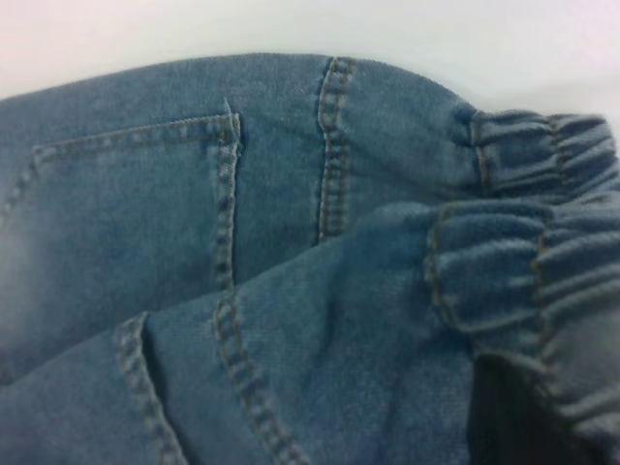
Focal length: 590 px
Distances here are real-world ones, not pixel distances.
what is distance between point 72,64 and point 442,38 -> roughly 20.7 cm
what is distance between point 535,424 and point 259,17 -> roughly 26.1 cm
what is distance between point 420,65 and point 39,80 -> roughly 21.8 cm
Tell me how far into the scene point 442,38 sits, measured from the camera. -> Depth: 26.9 cm.
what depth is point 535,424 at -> The depth is 9.6 cm.
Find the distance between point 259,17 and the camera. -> The depth is 30.5 cm.
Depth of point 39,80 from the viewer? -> 34.2 cm or so.
